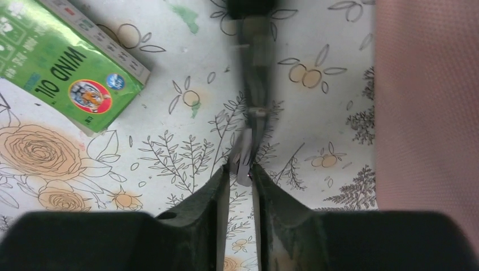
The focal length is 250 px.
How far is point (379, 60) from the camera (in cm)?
11.1
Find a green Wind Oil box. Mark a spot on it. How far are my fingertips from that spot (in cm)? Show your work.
Where the fingertips would meet: at (240, 168), depth ≈ 14.9 cm
Green Wind Oil box: at (64, 61), depth ≈ 8.5 cm
Ahead = object depth − fingertip depth = 8.5 − 14.9 = -6.4 cm
Right of the fingertips ≈ -6.2 cm
Down from the fingertips ≈ -4.5 cm
Straight-line distance = √(ahead² + right² + down²) = √((-6.4)² + (-6.2)² + (-4.5)²) = 10.0 cm
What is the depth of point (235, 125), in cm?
13.0
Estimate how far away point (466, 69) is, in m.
0.074
